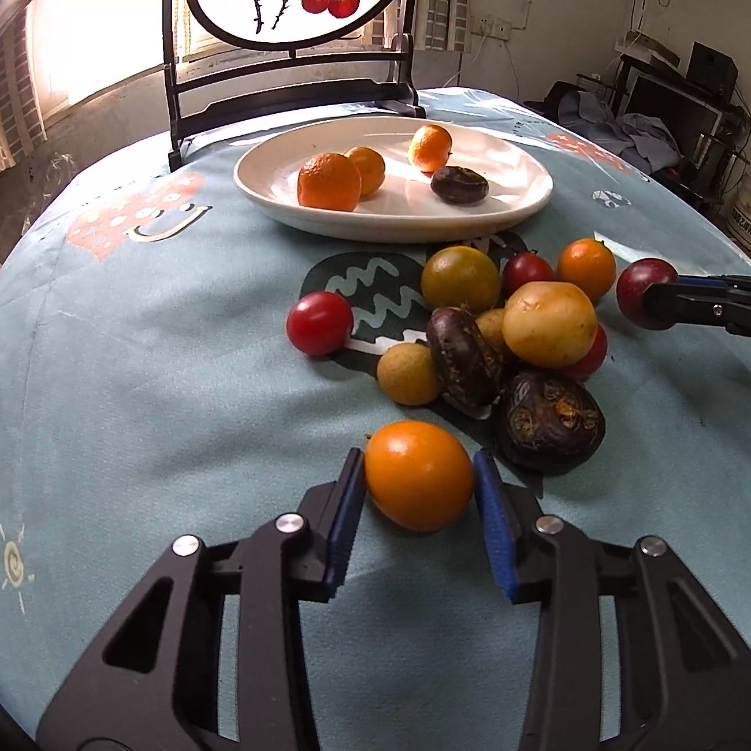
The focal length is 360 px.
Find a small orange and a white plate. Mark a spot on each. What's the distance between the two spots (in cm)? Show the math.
Small orange: at (419, 470), depth ≈ 10.1 cm
White plate: at (406, 222), depth ≈ 17.2 cm
Offset in the image plane ≈ 10.4 cm
Depth offset = 17.2 − 10.1 = 7.1 cm
Total distance = √(offset in the image plane² + depth offset²) = √(10.4² + 7.1²) = 12.6 cm
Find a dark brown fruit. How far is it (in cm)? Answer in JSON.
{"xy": [548, 423], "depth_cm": 12.1}
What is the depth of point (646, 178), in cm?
41.4
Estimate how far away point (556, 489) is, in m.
0.129
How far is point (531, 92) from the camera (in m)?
1.054
